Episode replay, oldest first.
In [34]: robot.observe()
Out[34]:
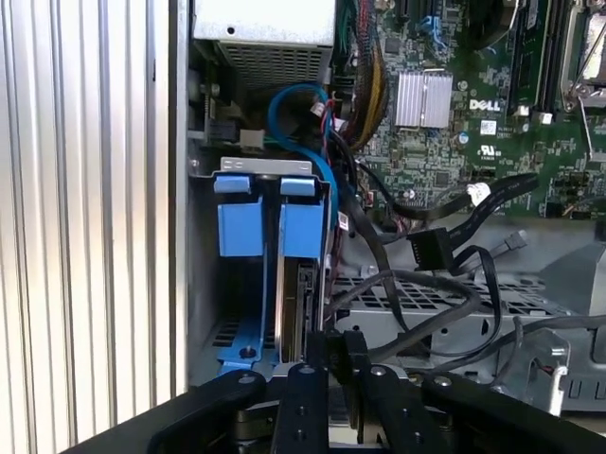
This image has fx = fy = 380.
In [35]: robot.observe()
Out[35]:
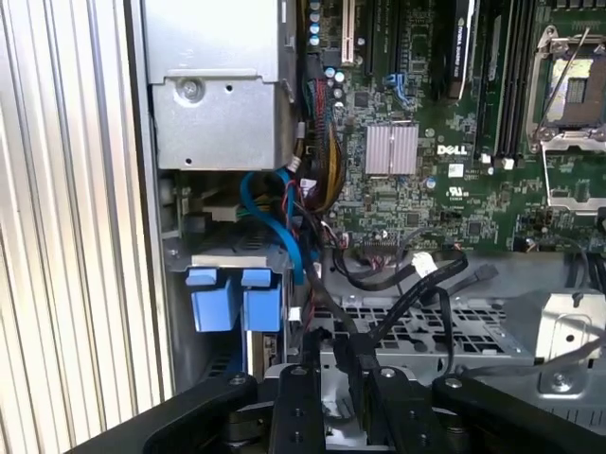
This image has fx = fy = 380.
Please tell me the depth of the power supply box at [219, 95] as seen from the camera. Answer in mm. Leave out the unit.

188

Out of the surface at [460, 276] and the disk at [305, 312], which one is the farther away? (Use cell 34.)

surface at [460, 276]

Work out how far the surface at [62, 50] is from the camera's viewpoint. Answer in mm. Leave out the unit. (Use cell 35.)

344

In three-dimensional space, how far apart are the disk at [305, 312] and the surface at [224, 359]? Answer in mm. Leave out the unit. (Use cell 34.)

62

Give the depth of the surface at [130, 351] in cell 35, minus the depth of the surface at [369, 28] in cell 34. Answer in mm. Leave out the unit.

186

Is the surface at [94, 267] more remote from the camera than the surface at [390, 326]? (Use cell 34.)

yes

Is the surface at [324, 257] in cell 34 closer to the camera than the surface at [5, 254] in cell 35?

yes

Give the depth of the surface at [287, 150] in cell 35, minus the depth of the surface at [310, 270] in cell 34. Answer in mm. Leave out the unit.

66

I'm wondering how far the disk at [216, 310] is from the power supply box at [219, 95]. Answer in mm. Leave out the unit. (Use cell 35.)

123

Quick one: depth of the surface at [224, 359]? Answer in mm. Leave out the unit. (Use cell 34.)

220

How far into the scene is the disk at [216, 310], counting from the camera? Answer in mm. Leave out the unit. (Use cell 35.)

225

